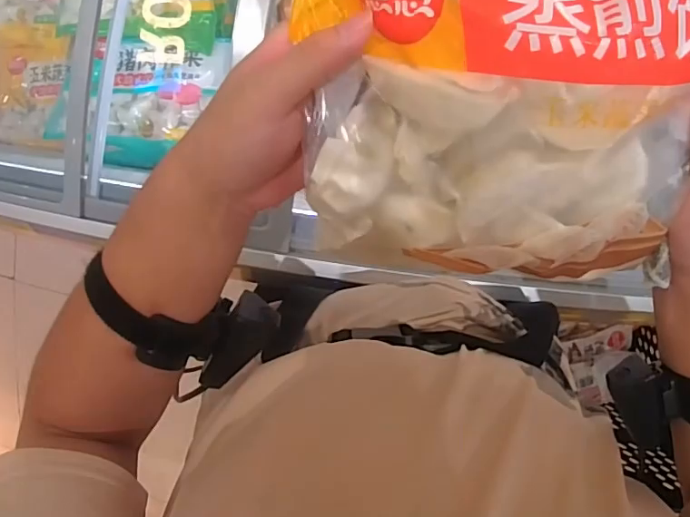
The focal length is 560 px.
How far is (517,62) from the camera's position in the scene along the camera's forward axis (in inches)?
8.15

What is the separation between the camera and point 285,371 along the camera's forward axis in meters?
0.336

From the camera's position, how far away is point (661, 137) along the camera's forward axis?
9.39 inches

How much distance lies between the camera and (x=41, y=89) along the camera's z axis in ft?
2.648

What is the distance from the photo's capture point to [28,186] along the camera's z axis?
508mm

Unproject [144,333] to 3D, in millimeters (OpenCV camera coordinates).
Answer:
(-115, 46, 308)

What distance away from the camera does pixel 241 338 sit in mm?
348

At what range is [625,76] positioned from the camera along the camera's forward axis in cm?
19.9

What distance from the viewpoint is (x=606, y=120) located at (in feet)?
0.707

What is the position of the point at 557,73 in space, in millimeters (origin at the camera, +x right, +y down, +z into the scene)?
(85, -72, 203)

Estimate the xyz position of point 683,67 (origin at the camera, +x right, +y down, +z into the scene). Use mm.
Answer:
(143, -76, 194)

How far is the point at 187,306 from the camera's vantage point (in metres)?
0.307
